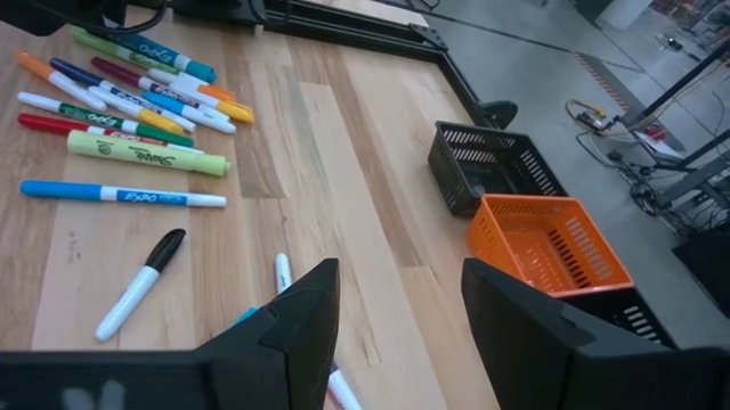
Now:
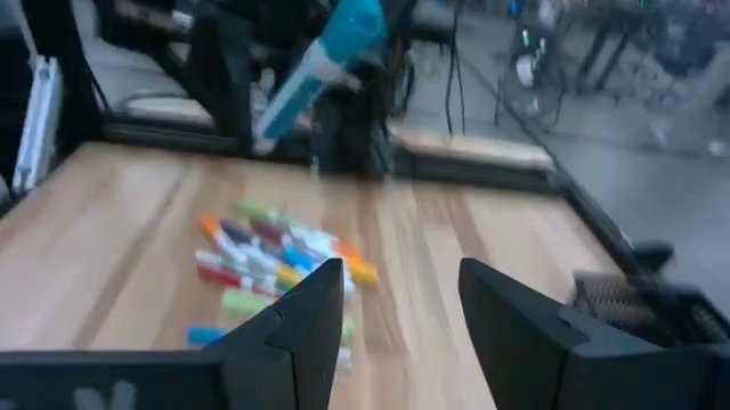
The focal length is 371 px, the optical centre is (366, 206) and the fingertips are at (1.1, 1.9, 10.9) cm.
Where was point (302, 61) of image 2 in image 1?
out of view
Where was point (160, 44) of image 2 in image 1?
out of view
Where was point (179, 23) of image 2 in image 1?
out of view
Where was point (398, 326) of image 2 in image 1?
[274, 173]
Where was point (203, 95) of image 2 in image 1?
out of view
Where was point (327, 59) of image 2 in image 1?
out of view
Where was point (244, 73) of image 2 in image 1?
out of view
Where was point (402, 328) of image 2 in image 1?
[277, 175]
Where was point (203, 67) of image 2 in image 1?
out of view
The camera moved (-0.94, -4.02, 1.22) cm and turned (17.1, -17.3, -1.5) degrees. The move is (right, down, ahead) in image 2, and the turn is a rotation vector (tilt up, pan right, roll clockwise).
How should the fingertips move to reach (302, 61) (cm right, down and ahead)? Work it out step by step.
Same point in image 1: out of view, so can't triangulate
Depth by eye ≈ 17.4 cm
Right of the camera = (x - centre x) × depth / focal length = (302 - 366) × 17.4 / 371 = -3.0 cm
Down from the camera = (y - centre y) × depth / focal length = (61 - 206) × 17.4 / 371 = -6.8 cm
Offset = (right, down, depth) - fingertips = (-3.0, -6.8, 17.4) - (1.1, 1.9, 10.9) = (-4.1, -8.7, 6.5) cm
Is that point where the fingertips would close? no
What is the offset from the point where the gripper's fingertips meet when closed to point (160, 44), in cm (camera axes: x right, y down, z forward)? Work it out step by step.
Same point in image 1: out of view, so can't triangulate
Depth by eye ≈ 23.4 cm
Right of the camera ≈ -13.2 cm
Down from the camera ≈ -10.3 cm
Offset = (right, down, depth) - fingertips = (-13.2, -10.3, 23.4) - (1.1, 1.9, 10.9) = (-14.3, -12.2, 12.5) cm
Is that point where the fingertips would close? no
